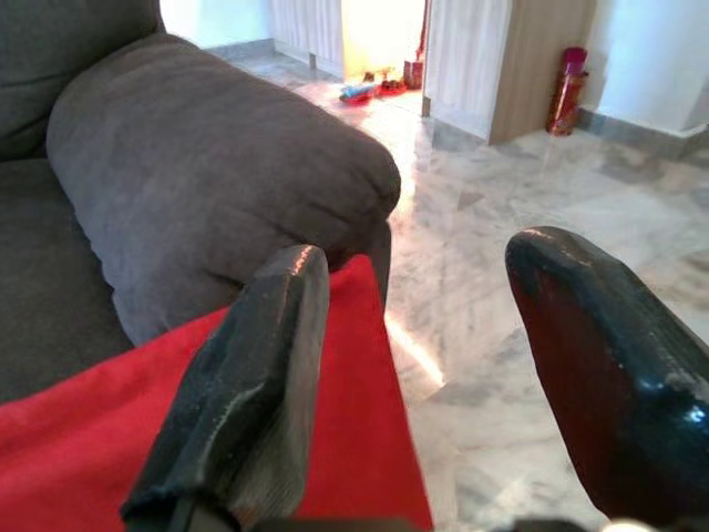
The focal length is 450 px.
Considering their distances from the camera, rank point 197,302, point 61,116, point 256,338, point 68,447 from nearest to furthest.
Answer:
point 256,338
point 68,447
point 197,302
point 61,116

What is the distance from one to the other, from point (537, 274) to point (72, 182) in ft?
1.852

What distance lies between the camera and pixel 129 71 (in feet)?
1.974

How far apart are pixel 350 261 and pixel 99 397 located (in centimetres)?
20.0

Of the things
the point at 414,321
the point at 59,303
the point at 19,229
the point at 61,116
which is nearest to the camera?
the point at 59,303

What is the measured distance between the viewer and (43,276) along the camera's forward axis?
1.369ft

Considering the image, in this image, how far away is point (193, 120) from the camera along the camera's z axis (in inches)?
16.90

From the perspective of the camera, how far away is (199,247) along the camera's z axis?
1.076 ft

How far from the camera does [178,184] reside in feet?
1.175

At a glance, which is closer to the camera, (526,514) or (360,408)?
(360,408)

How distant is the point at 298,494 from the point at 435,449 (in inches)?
30.04

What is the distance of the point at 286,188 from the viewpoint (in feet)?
1.123

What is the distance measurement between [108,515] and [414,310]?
81.6 cm

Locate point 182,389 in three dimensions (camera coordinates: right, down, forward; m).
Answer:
(-0.024, 0.018, 0.062)

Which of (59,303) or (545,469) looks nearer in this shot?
(59,303)

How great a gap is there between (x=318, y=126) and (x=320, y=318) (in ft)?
1.109

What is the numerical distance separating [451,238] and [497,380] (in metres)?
0.477

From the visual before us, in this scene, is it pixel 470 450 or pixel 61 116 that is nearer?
pixel 61 116

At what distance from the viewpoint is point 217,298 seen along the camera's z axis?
0.327 m

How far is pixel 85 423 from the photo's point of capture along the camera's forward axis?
0.272 meters

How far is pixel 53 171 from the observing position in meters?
0.604

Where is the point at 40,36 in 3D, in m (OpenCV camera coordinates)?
(-0.460, -0.325, 0.651)

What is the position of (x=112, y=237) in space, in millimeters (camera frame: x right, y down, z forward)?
(-211, -18, 385)
